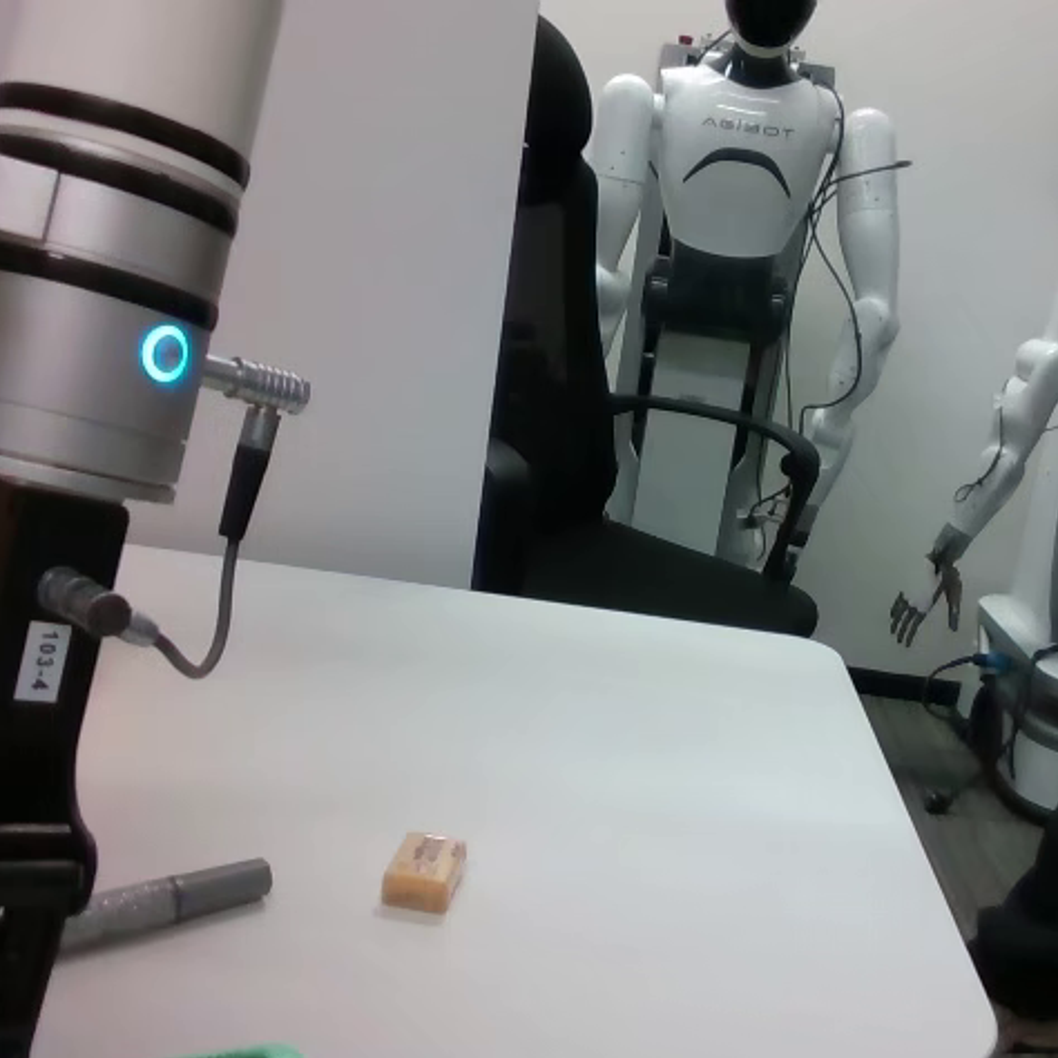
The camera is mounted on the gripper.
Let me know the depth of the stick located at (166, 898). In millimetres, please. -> 425 mm
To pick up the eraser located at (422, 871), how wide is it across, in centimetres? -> 2.4 cm
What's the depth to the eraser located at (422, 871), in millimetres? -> 459 mm
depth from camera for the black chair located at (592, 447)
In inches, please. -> 81.5 in
